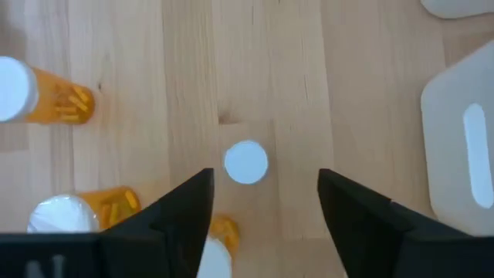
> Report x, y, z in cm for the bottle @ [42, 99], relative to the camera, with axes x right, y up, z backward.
(-14.2, 2.7, -17.3)
